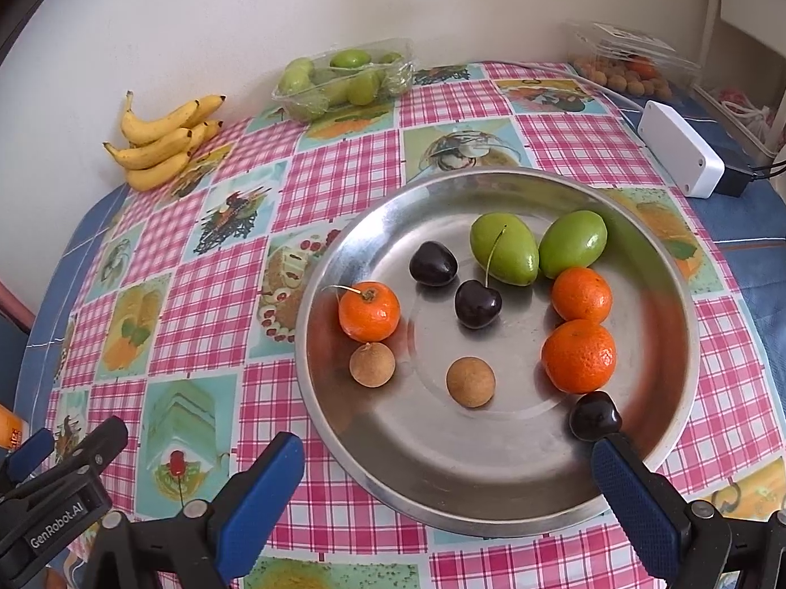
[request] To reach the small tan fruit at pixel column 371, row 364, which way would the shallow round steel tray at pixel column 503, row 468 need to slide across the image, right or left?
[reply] left
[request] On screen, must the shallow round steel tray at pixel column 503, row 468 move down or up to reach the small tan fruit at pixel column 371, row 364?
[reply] up
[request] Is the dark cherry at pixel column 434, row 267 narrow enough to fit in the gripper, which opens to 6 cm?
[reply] yes
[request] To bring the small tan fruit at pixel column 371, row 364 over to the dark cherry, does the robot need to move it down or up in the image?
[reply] up
